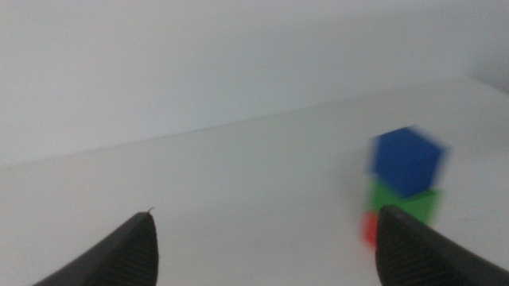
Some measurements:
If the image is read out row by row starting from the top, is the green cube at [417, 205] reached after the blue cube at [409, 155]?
Yes

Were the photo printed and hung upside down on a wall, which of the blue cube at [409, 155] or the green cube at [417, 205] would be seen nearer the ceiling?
The green cube

